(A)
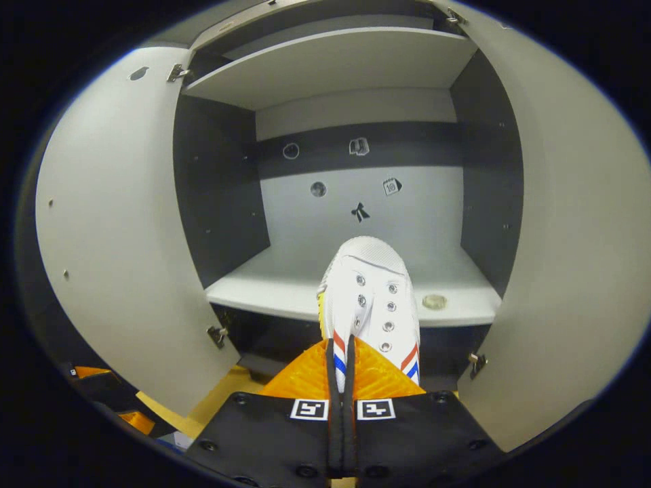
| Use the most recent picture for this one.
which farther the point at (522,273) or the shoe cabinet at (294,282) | shoe cabinet at (294,282) |
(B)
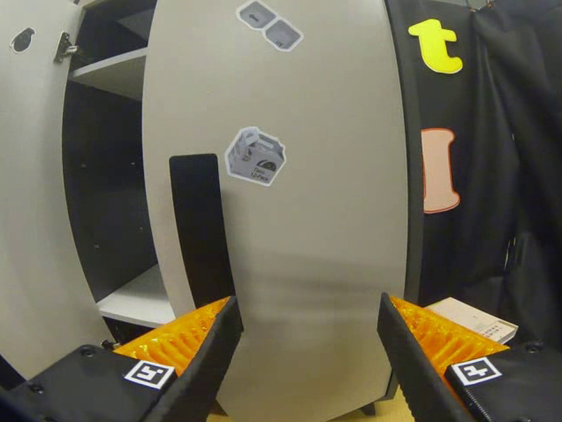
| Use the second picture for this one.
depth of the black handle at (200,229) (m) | 0.21 |
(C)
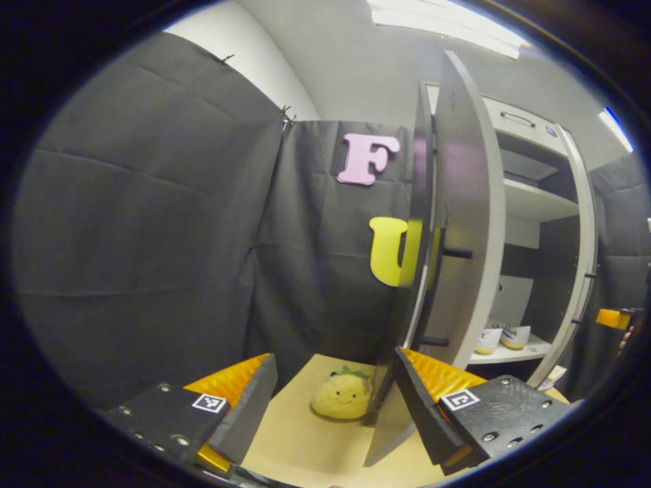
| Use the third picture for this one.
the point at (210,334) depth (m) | 0.79 |
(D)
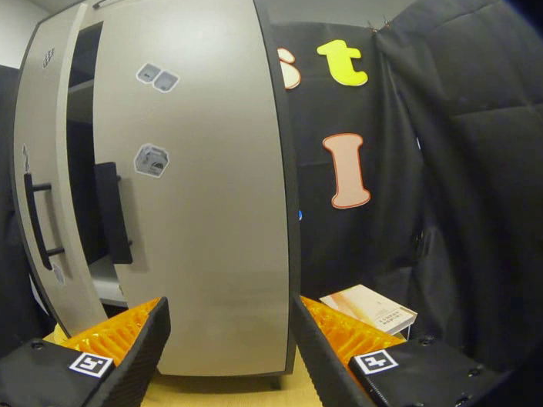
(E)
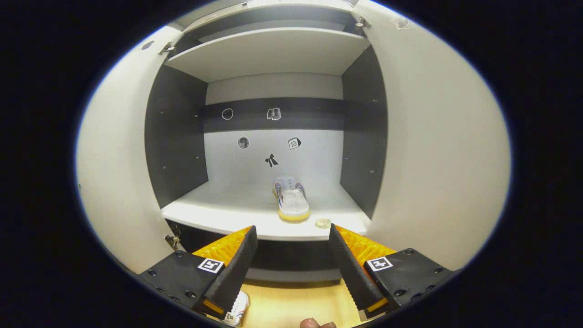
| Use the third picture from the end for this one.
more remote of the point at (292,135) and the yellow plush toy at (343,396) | point at (292,135) |
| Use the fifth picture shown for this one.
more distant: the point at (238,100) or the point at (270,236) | point at (238,100) |
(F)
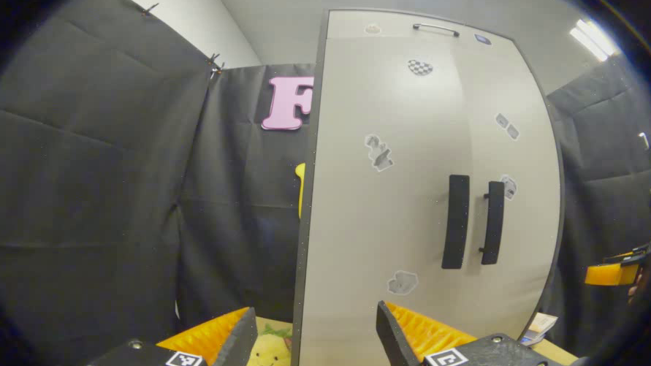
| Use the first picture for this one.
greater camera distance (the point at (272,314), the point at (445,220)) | point at (445,220) |
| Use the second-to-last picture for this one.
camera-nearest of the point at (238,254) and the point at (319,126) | point at (238,254) |
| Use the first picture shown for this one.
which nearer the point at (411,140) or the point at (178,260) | point at (178,260) |
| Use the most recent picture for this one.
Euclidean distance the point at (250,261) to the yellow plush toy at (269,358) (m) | 0.56 |
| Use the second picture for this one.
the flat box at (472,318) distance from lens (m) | 0.56 |
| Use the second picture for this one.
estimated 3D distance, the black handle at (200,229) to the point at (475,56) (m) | 1.16 |
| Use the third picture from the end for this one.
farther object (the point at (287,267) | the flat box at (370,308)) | flat box at (370,308) |
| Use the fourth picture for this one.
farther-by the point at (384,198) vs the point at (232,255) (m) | 0.63 |
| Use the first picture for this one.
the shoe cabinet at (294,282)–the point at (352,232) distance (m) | 0.22 |
